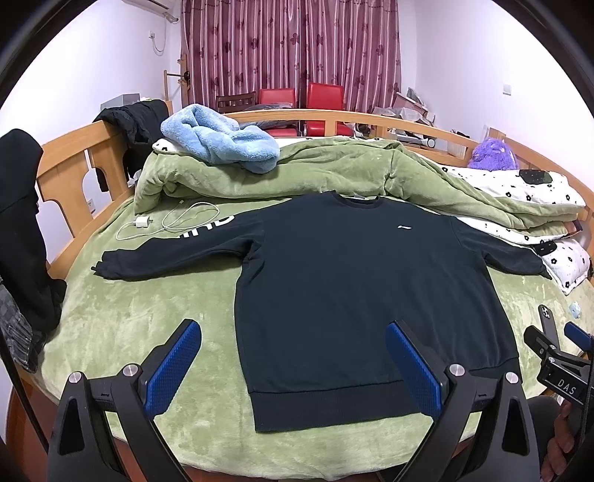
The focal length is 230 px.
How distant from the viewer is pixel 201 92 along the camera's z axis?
1829mm

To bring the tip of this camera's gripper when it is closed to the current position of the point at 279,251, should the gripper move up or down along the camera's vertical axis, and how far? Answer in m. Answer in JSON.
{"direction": "up", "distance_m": 0.050}

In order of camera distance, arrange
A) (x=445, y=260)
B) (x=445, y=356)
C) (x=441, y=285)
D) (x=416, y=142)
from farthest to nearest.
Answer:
(x=416, y=142) → (x=445, y=260) → (x=441, y=285) → (x=445, y=356)

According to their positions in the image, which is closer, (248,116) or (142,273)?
(142,273)

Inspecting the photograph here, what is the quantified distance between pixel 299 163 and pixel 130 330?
0.718 metres

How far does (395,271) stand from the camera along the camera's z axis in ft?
1.472

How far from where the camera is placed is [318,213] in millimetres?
616

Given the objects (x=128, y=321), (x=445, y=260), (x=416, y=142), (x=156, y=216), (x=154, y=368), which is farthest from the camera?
(x=416, y=142)

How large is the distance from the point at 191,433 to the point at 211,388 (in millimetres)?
77

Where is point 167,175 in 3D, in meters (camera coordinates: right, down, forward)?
(-0.394, -0.259, 0.600)

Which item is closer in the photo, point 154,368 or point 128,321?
point 154,368

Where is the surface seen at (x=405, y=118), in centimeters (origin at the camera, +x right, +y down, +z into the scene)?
(100.4, -125.5, 159.6)

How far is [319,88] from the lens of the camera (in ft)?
5.774

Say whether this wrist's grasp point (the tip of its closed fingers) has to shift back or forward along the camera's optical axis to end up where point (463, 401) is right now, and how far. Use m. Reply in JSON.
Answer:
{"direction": "back", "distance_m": 0.081}

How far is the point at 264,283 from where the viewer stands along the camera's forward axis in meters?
0.423

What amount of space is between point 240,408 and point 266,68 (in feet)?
8.499

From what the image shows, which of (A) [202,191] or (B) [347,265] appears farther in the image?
(A) [202,191]

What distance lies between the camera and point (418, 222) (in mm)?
604

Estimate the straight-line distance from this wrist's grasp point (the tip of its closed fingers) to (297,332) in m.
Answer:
0.227

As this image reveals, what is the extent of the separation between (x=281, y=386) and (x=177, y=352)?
22.9cm

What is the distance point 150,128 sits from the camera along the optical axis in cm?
65.5

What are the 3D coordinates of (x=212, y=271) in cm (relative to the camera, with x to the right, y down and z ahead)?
(-17.1, 2.9, 46.0)

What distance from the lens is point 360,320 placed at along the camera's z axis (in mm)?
359

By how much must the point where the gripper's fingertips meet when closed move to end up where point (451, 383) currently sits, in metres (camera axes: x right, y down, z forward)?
(0.059, 0.012, -0.070)

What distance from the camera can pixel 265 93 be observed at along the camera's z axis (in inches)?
71.44

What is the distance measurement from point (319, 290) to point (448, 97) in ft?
7.278

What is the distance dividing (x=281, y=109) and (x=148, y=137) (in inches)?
25.00
